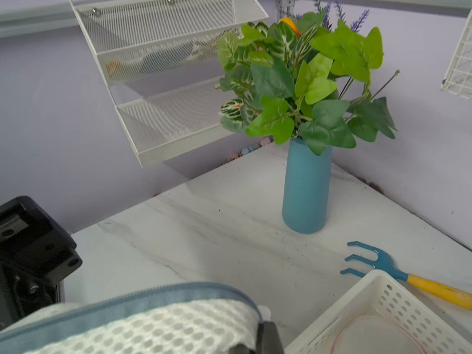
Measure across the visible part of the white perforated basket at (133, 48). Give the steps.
Real span ≈ 32.7 cm
Edge pixels: (102, 76), (262, 8)
Span in the image = √((262 − 102)² + (76 − 8)²) = 174 px
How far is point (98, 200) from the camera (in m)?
0.649
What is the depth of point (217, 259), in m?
0.526
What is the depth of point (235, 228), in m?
0.581
